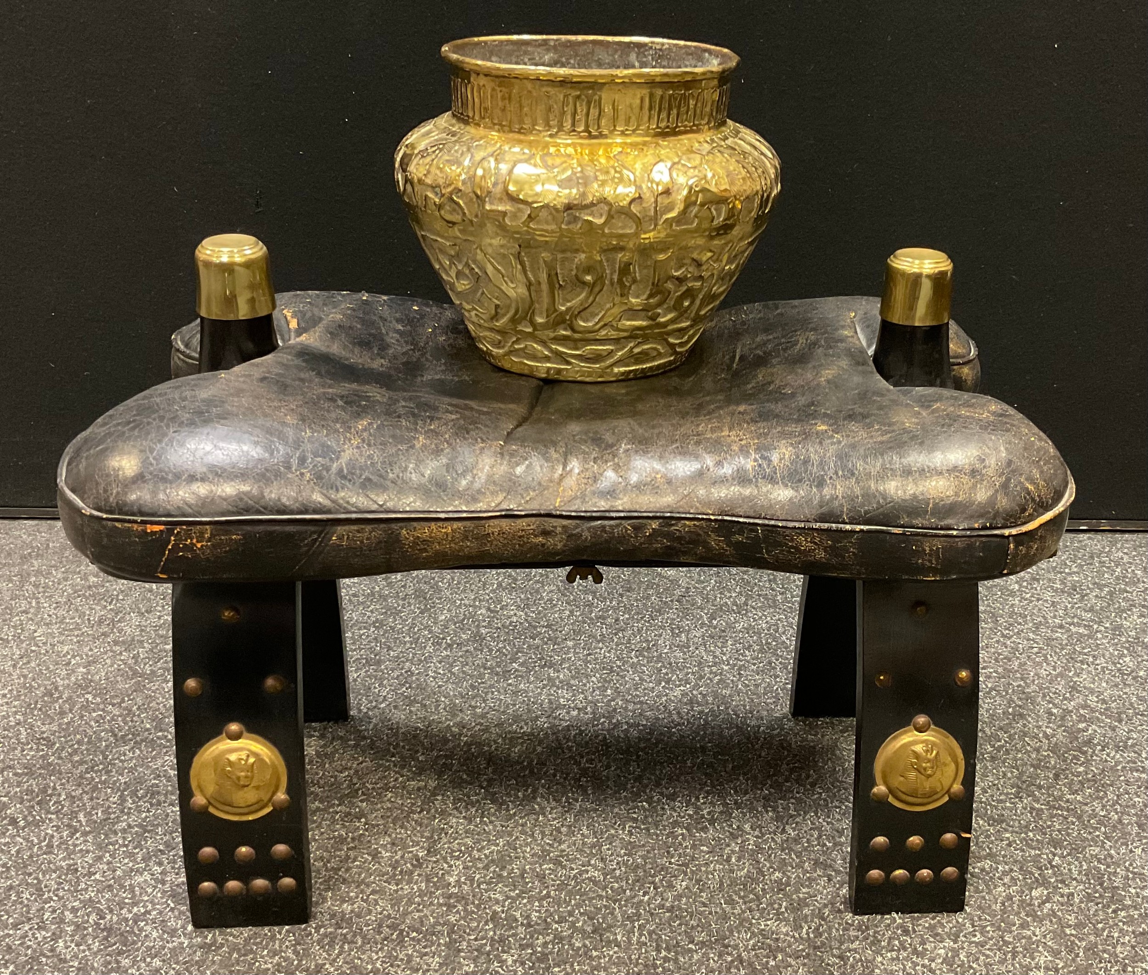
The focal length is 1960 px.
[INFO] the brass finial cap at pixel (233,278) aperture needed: 54 mm
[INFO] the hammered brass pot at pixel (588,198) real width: 224 mm
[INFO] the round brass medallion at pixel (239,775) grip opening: 56 mm
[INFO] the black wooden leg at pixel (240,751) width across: 75 mm
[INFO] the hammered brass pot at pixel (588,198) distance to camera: 1151 mm
